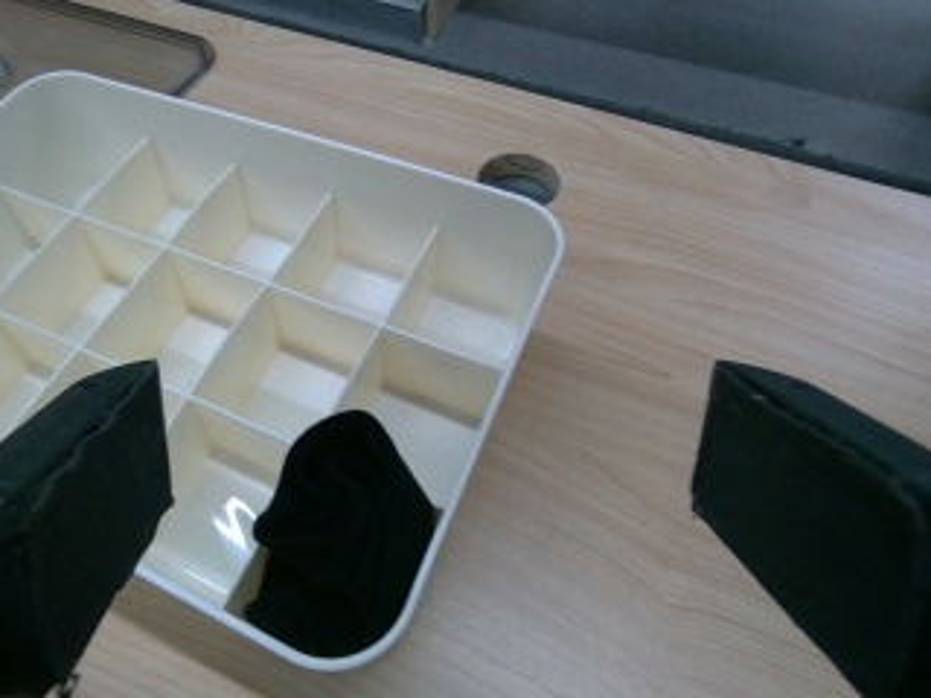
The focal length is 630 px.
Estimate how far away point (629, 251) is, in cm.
34.8
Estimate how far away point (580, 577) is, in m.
0.256
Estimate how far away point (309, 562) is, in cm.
21.0
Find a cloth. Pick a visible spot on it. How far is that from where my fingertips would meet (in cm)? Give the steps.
Where the fingertips would meet: at (427, 385), depth ≈ 11.2 cm
Cloth: at (341, 533), depth ≈ 20.4 cm
Forward = object depth - fingertip depth = 20.4 - 11.2 = 9.2 cm
Right of the fingertips ≈ -2.0 cm
Down from the fingertips ≈ 5.3 cm
Distance = √(forward² + right² + down²) = √(9.2² + (-2.0)² + 5.3²) = 10.8 cm
